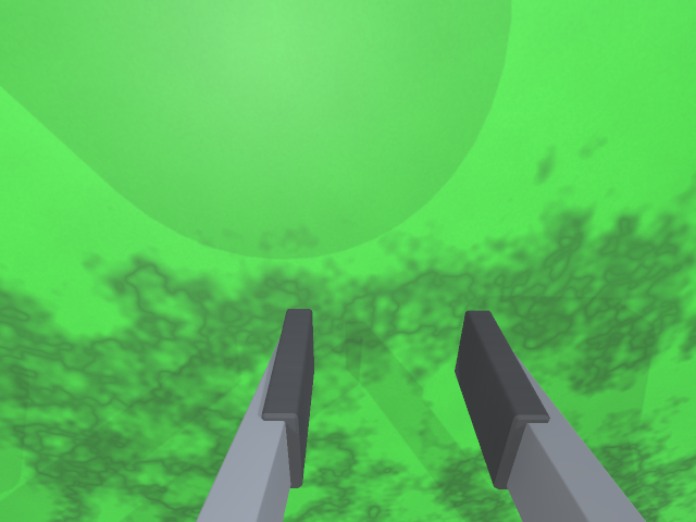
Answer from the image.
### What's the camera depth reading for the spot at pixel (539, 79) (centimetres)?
8.6

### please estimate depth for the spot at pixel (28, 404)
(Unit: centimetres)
12.2

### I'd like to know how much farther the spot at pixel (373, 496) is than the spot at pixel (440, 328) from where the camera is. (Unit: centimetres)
4.1

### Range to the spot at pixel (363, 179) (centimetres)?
9.5

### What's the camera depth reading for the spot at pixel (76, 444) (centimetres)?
13.3

